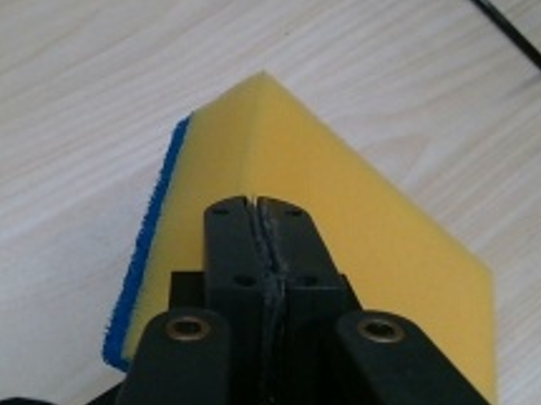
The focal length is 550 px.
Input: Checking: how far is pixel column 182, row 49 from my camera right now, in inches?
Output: Depth: 10.1 in.
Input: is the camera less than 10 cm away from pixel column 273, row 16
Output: Nope.
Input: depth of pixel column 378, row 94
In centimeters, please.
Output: About 25.8 cm from the camera.
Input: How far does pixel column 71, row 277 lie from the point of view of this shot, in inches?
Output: Approximately 8.1 in.
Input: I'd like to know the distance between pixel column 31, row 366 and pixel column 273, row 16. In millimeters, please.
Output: Straight line: 192 mm.
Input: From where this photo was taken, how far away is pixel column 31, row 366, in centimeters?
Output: Roughly 19.1 cm.
